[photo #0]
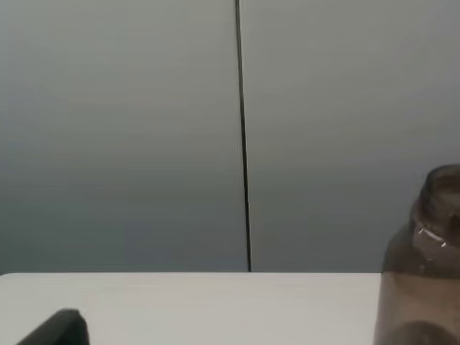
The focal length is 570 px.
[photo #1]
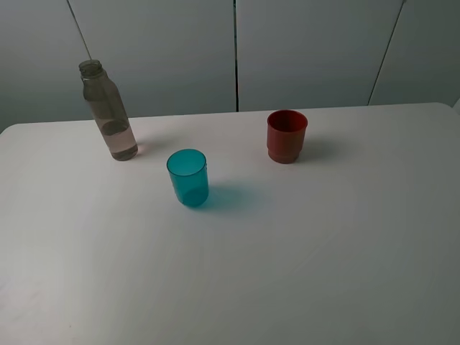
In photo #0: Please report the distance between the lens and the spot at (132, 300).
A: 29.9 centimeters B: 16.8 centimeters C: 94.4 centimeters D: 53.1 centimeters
D
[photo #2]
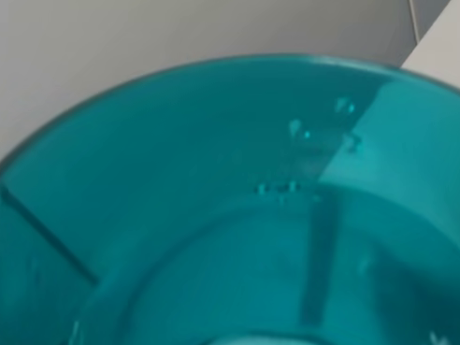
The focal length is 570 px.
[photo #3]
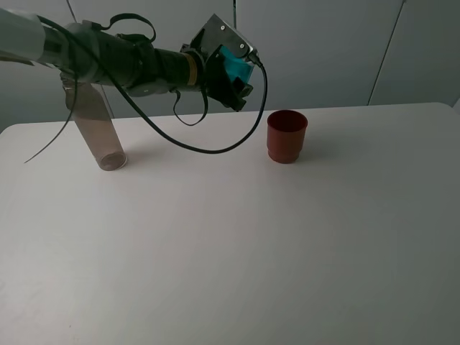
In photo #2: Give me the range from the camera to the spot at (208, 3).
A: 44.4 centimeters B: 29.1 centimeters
A
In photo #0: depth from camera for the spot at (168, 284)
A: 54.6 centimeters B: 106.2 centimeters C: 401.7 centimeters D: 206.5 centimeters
A
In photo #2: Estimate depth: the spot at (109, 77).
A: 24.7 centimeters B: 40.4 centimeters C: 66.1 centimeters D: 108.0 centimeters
B
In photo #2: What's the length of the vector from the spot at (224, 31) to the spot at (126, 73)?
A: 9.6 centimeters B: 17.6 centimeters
A
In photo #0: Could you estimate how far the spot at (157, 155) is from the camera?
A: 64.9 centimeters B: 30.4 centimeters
A
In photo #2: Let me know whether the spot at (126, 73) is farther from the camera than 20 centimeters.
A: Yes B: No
A
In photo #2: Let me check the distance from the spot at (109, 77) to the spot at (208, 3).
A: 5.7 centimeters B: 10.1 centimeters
B
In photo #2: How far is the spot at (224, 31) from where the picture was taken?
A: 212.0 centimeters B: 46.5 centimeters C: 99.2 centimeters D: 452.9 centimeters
B
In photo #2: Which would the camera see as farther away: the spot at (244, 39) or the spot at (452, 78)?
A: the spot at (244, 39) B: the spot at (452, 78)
A
